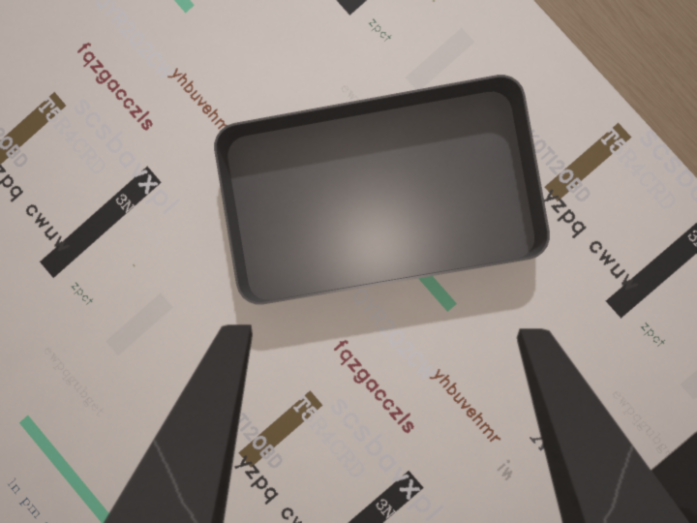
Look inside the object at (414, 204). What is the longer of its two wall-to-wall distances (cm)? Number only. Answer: 22.9
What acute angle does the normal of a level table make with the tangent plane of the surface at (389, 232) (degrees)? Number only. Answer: 90
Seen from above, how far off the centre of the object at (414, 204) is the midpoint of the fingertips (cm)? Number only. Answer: 7.5
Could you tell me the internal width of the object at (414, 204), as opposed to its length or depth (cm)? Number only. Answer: 13.3
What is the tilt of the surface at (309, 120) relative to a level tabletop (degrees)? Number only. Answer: 88
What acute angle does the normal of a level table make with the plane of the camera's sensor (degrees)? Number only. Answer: 87
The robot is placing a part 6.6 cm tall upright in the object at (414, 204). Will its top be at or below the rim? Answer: No.
